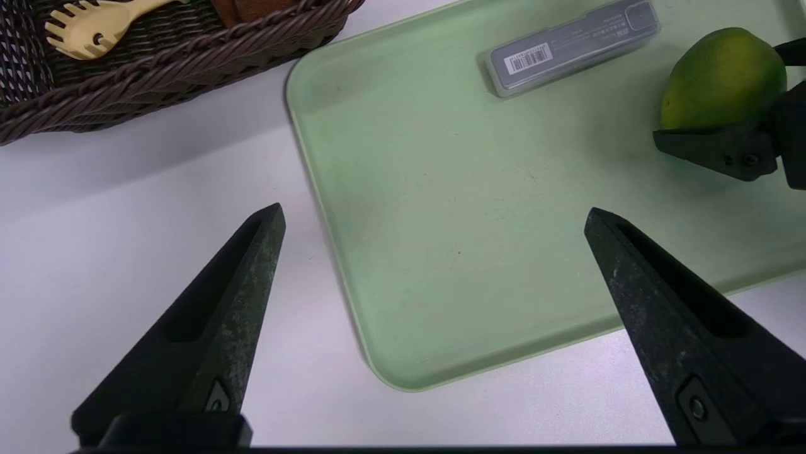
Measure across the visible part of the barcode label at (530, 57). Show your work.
Physical size ≈ 3.4 cm
Endpoints: (506, 67), (550, 50)
Size in the image = √((550 − 506)² + (67 − 50)²) = 47 px
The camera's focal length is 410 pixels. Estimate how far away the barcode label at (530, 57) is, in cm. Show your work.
Depth = focal length × physical size ÷ size in the image = 410 × 3.4 ÷ 47 = 29.7 cm
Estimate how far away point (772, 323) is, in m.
0.293
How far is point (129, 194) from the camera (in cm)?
32.8
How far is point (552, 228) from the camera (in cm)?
30.6
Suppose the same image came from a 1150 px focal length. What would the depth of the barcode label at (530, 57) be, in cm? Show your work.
Depth = focal length × physical size ÷ size in the image = 1150 × 3.4 ÷ 47 = 83.2 cm
